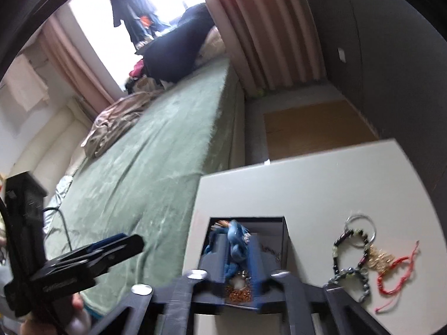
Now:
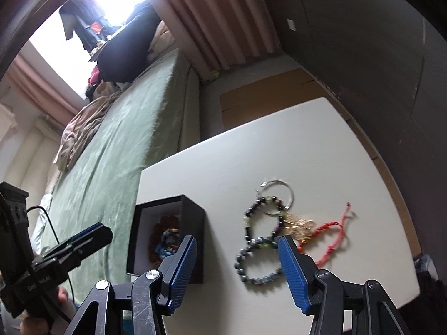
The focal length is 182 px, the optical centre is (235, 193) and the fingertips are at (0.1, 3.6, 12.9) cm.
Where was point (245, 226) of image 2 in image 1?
[334, 256]
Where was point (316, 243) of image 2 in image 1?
[391, 274]
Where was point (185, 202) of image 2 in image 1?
[284, 224]
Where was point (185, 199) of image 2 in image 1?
[283, 221]
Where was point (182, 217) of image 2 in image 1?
[282, 240]
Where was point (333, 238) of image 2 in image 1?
[405, 270]
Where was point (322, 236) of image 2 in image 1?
[397, 269]
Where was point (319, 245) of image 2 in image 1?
[394, 277]
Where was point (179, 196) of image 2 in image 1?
[280, 218]
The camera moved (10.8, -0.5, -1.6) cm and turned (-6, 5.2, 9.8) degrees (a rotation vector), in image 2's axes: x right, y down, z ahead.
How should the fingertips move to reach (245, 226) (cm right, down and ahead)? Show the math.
In image 1: (334, 256)
Lens distortion: too large to triangulate
Depth by eye ≈ 24.1 cm
Right of the camera = (x - centre x) · depth / focal length = (245 - 235) · 24.1 / 182 = 1.3 cm
Down from the camera = (y - centre y) · depth / focal length = (226 - 193) · 24.1 / 182 = 4.4 cm
Offset = (right, down, depth) - fingertips = (1.3, 4.4, 24.1) - (0.1, 3.6, 12.9) = (1.2, 0.8, 11.2) cm
Between the fingers? no
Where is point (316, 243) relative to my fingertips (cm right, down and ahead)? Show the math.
In image 1: (391, 274)
Lens distortion: too large to triangulate
Depth by eye ≈ 19.6 cm
Right of the camera ≈ 9.6 cm
Down from the camera ≈ 6.0 cm
Offset = (right, down, depth) - fingertips = (9.6, 6.0, 19.6) - (0.1, 3.6, 12.9) = (9.5, 2.4, 6.7) cm
Between the fingers? no
